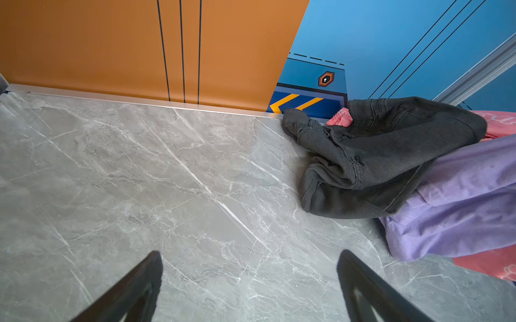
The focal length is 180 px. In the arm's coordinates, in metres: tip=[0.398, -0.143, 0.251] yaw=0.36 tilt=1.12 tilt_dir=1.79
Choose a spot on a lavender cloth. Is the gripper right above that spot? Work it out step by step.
Lavender cloth: pixel (455, 219)
Spot straight below the gripper: (209, 289)
Gap right in the picture ≈ 0.401 m
Gap up in the picture ≈ 0.088 m
Picture right, in the arm's axes = (cos(yaw), sin(yaw)) = (cos(0.36), sin(0.36)) = (0.936, 0.352)
Picture up, in the arm's axes = (-sin(yaw), cos(yaw)) = (-0.352, 0.936)
Move = gap right × picture right + gap up × picture up = 0.401 × (0.936, 0.352) + 0.088 × (-0.352, 0.936) = (0.344, 0.224) m
New position = tip + move = (0.398, -0.143) + (0.344, 0.224) = (0.742, 0.081) m
Distance to move = √(0.344² + 0.224²) = 0.411 m
Lined up (within 0.02 m)? 0.411 ≥ 0.02, so no
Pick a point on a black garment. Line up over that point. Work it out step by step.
Black garment: pixel (371, 162)
Spot straight below the gripper: (209, 289)
Gap right in the picture ≈ 0.276 m
Gap up in the picture ≈ 0.186 m
Picture right, in the arm's axes = (cos(yaw), sin(yaw)) = (cos(0.36), sin(0.36)) = (0.936, 0.352)
Picture up, in the arm's axes = (-sin(yaw), cos(yaw)) = (-0.352, 0.936)
Move = gap right × picture right + gap up × picture up = 0.276 × (0.936, 0.352) + 0.186 × (-0.352, 0.936) = (0.193, 0.271) m
New position = tip + move = (0.398, -0.143) + (0.193, 0.271) = (0.591, 0.128) m
Distance to move = √(0.193² + 0.271²) = 0.333 m
Already lined up (within 0.02 m)? 0.333 ≥ 0.02, so no
